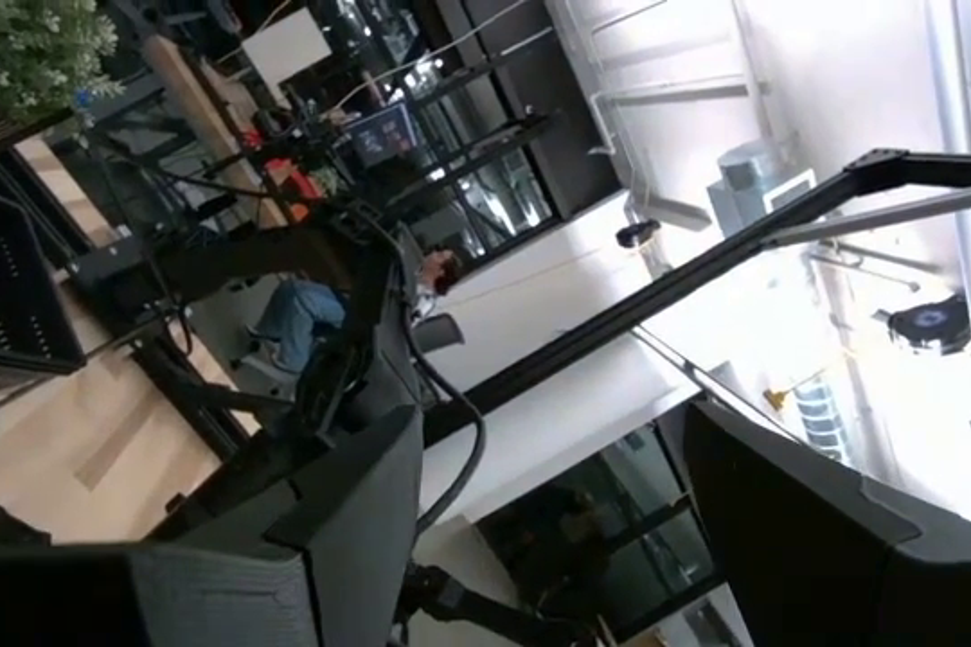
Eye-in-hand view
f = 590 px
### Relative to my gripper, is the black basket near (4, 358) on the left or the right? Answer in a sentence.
With respect to the fingers, the black basket near (4, 358) is located on the left.

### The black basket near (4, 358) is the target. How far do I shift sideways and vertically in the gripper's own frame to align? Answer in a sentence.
The sideways and vertical offset from the gripper's axis to the black basket near (4, 358) is 0.340m to the left and 0.093m down.

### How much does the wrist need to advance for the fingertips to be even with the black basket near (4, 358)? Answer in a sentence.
Projected onto the approach axis, the distance from the fingertips to the black basket near (4, 358) comes to 0.254m.

